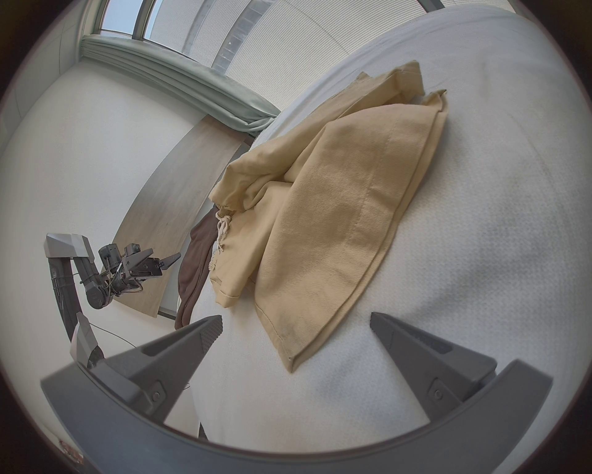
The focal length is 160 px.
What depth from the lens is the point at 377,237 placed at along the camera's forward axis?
0.09 metres

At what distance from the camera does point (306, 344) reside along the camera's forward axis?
8.8 centimetres

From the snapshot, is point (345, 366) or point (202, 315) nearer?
point (345, 366)

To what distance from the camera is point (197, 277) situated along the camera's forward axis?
1.343ft

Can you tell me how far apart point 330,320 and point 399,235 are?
0.06 meters

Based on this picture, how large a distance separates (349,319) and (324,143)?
10.8cm

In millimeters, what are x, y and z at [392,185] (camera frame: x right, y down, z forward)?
(55, -30, 80)

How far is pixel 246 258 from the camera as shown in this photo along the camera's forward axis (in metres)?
0.15

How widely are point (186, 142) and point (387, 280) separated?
1.34 m

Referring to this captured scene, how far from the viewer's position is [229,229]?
13.94 inches

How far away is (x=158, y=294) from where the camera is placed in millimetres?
666

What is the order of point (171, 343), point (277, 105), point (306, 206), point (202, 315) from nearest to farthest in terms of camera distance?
point (171, 343) → point (306, 206) → point (202, 315) → point (277, 105)

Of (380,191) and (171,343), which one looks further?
(380,191)

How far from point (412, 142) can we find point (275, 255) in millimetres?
118

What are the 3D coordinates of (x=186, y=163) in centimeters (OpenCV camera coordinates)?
(-73.1, -49.4, 87.7)

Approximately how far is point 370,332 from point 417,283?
33 mm

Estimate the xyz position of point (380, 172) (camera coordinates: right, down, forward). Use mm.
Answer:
(48, -38, 82)

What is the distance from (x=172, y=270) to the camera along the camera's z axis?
0.74 metres

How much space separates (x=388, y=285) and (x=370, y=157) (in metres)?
0.07

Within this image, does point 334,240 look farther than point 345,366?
Yes

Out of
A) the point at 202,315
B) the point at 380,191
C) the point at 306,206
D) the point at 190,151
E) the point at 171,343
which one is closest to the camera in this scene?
the point at 171,343

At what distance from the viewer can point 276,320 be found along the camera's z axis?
11.8 centimetres

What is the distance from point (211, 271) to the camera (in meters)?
0.33
